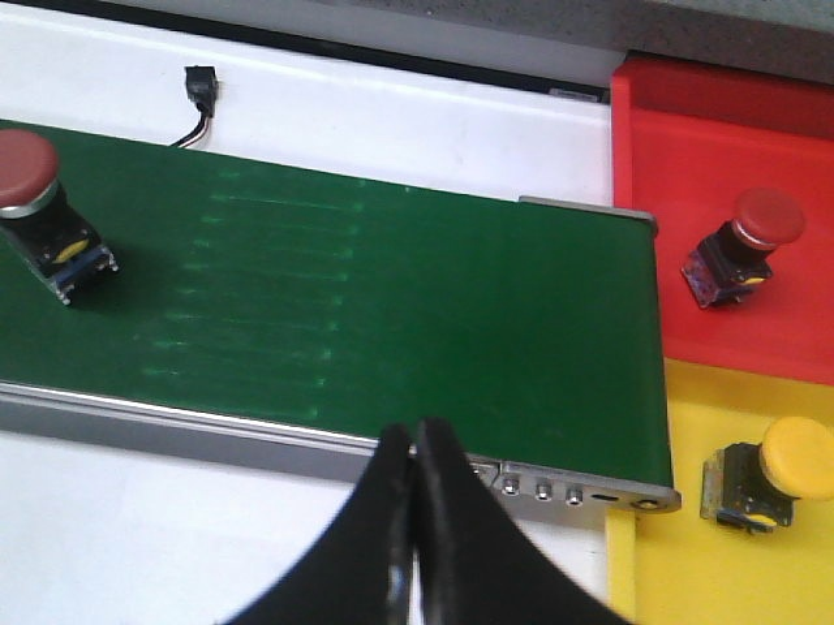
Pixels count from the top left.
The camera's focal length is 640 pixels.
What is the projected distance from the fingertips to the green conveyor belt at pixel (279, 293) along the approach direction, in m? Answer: 0.197
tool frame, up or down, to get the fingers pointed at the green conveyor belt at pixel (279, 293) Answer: down
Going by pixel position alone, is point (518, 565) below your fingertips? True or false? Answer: true
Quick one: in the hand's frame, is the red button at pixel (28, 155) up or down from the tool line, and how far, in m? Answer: 0.034 up
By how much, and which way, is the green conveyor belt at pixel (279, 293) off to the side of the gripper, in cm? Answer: 7.0 to the left
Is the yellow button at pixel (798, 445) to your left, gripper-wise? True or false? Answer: false
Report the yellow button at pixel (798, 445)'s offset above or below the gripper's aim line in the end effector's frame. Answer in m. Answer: 0.092 down
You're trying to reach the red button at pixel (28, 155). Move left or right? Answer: left
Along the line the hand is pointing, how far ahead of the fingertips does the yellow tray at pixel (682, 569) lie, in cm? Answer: 16.2
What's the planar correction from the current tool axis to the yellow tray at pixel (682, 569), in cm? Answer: 13.2 to the right / 17.3 down
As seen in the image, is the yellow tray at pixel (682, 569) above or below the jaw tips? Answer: below
